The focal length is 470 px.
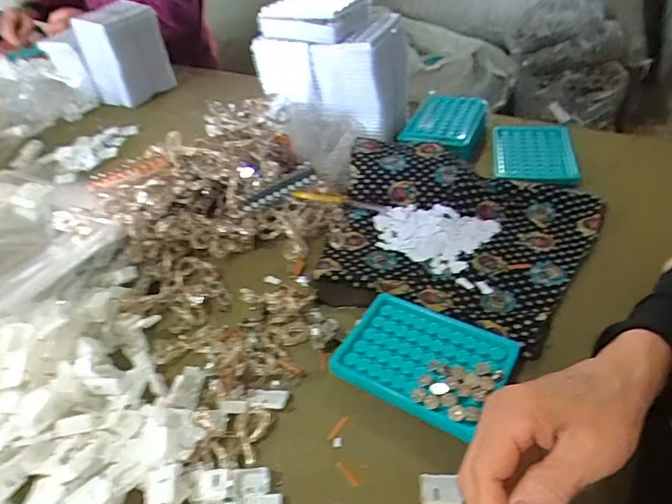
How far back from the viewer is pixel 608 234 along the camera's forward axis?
49.6cm

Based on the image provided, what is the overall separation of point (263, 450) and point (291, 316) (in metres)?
0.128

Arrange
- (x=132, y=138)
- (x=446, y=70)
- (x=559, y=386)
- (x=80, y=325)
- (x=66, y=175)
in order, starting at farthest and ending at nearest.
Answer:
(x=446, y=70) > (x=132, y=138) > (x=66, y=175) > (x=80, y=325) > (x=559, y=386)

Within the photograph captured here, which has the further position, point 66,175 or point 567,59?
point 567,59

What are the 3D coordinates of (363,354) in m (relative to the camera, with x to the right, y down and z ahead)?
(0.024, 0.089, 0.407)

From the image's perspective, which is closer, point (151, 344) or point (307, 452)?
point (307, 452)

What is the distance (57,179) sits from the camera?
73.1 cm

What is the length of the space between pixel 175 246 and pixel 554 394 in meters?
0.428

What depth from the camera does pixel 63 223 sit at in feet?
1.805

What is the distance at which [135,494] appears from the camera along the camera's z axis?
0.332 m

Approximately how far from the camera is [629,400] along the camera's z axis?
0.832 ft

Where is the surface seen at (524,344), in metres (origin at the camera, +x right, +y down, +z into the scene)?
(0.160, 0.078, 0.398)

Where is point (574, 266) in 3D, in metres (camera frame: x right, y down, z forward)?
(0.239, 0.014, 0.471)

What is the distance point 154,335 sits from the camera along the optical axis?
46.8 centimetres

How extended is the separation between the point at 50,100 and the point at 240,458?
0.918 metres

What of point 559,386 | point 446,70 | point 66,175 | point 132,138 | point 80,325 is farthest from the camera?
point 446,70

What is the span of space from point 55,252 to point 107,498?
34.1 cm

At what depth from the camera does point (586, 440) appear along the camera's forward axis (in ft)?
0.796

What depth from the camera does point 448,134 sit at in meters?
0.642

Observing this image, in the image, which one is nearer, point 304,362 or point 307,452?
point 307,452

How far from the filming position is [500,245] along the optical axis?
50.7cm

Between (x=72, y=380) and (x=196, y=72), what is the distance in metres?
0.881

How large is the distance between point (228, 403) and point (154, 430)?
0.058 m
